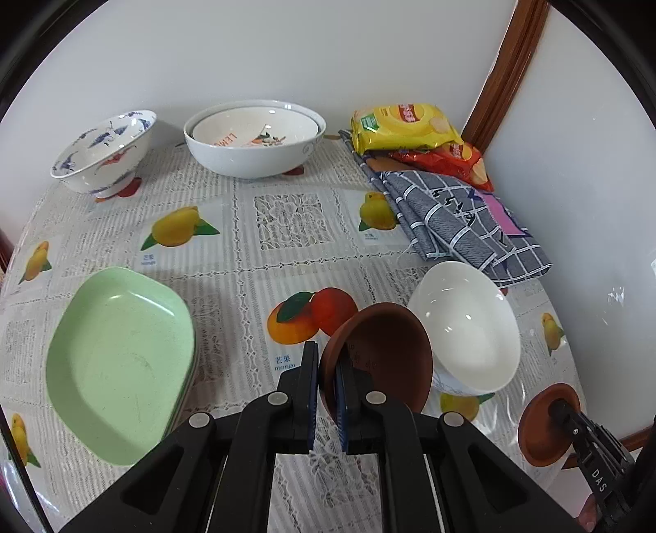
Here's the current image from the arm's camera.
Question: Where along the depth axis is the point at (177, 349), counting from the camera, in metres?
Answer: 0.163 m

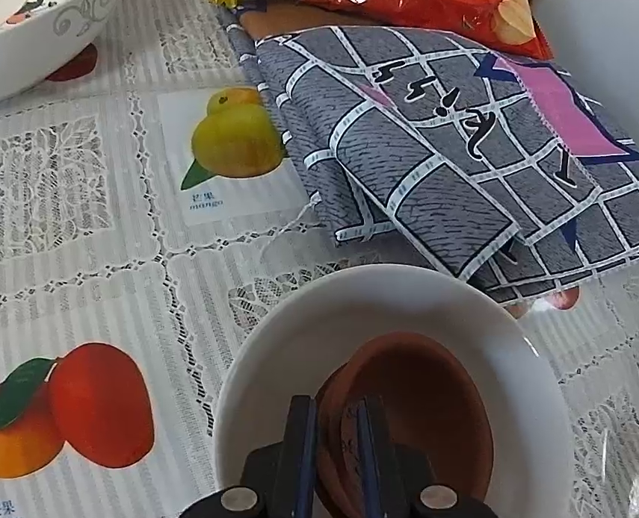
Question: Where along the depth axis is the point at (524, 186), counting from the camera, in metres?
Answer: 0.244 m

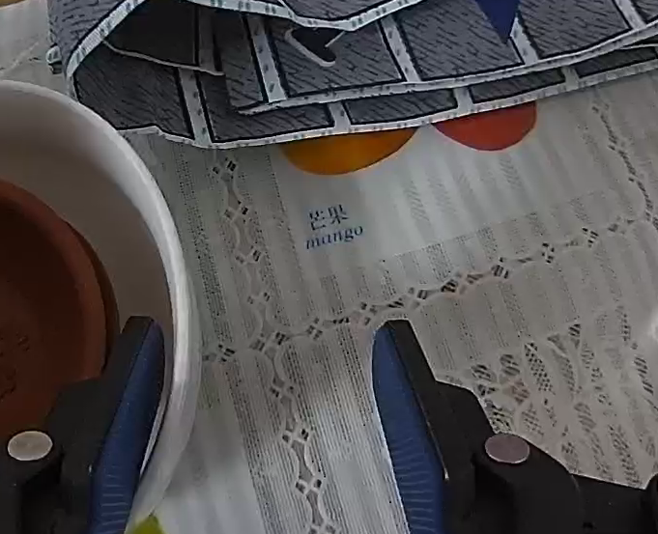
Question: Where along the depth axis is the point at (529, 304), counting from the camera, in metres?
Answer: 0.160 m

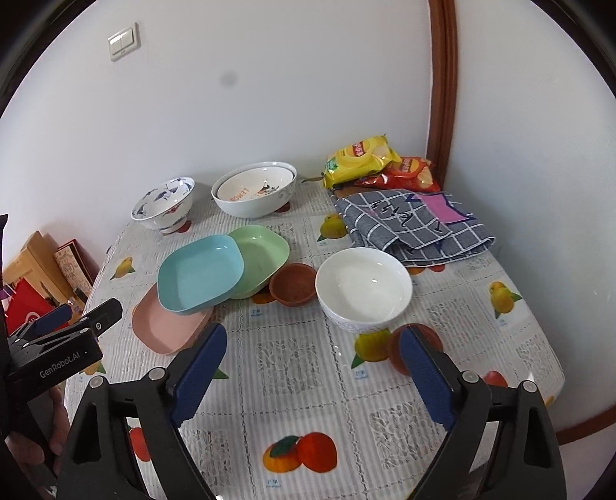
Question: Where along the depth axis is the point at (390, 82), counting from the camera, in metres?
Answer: 0.470 m

